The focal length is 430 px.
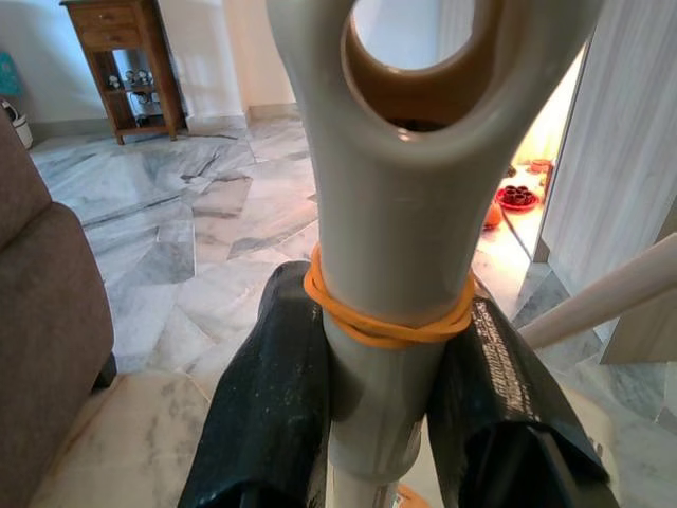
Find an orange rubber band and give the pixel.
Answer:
[384, 327]

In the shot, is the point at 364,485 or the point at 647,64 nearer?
the point at 364,485

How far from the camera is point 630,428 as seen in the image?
849mm

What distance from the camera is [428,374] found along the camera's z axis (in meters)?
0.073

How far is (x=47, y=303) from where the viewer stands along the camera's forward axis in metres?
0.803

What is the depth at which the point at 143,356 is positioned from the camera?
3.600 ft

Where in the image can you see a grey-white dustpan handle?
(391,160)

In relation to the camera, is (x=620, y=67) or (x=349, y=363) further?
(x=620, y=67)

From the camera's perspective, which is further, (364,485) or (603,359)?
(603,359)

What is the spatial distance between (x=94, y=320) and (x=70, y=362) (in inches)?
3.89

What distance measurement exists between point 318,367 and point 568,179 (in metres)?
1.164

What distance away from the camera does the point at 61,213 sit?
0.849 m

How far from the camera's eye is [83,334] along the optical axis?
34.04 inches

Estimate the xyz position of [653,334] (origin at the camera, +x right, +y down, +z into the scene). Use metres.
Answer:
(0.662, 0.173, 0.910)

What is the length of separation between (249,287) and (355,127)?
125.7 centimetres

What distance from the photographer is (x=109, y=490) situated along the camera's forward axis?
830 mm

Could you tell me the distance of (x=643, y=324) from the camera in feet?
2.930

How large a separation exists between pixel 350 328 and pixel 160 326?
4.059 ft

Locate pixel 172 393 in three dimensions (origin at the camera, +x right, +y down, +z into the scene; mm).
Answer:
(-388, 323, 996)
